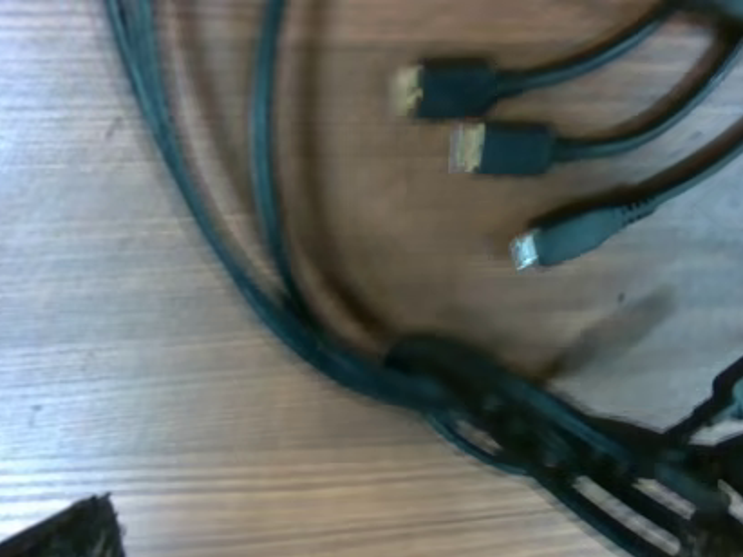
> The connector near (445, 89) length? Round it.
The span of the connector near (445, 89) along its longest direction is 3 cm.
